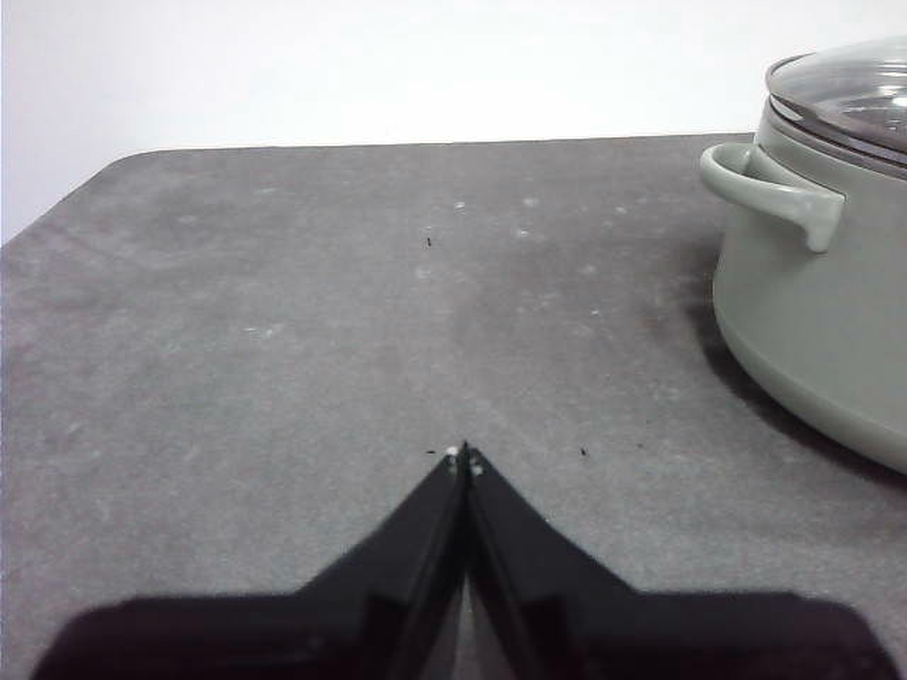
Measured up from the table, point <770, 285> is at 6.9 cm.
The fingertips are 11.6 cm off the table.
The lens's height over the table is 21.1 cm.
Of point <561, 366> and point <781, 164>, point <561, 366> is lower.
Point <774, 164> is 11.9 cm above the table.
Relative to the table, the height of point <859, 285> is 8.8 cm.
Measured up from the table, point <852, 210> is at 11.5 cm.
